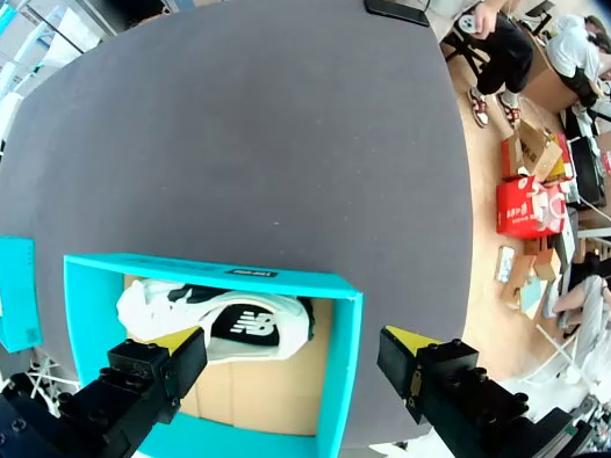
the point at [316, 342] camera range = 33.1 cm
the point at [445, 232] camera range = 35.0 cm
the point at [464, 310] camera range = 34.0 cm
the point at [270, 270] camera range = 31.1 cm
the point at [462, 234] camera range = 35.0 cm
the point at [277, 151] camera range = 35.9 cm
